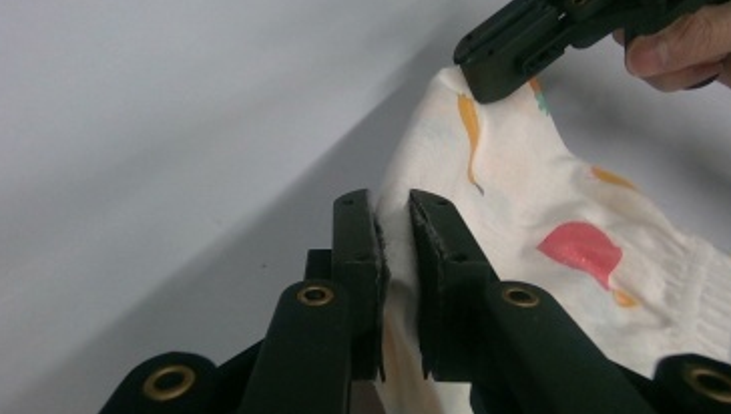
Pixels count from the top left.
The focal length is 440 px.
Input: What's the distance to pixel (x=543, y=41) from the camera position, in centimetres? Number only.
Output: 17.0
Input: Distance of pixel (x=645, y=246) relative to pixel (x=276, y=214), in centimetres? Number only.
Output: 15.9
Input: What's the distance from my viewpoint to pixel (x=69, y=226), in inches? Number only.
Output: 4.9
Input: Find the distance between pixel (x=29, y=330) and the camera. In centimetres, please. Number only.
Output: 10.7
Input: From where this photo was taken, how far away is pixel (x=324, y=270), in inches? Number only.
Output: 3.4
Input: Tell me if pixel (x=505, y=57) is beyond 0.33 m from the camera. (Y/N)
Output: N
